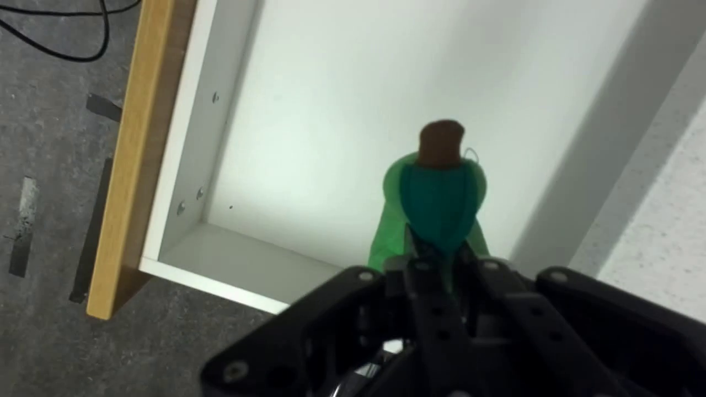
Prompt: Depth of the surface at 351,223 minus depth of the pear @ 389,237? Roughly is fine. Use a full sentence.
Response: In this image, the surface at 351,223 is behind the pear @ 389,237 by roughly 238 mm.

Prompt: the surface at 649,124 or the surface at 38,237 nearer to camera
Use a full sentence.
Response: Between the surface at 649,124 and the surface at 38,237, the one more in the foreground is the surface at 649,124.

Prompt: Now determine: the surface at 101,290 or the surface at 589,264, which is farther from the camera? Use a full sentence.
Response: Of the two, the surface at 101,290 and the surface at 589,264, the farther is the surface at 101,290.

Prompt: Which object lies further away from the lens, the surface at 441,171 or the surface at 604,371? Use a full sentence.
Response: Of the pair the surface at 441,171 and the surface at 604,371, the one farther out is the surface at 441,171.

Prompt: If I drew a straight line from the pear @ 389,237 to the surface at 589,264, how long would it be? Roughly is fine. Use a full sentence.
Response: Between the pear @ 389,237 and the surface at 589,264, the distance is 154 mm.

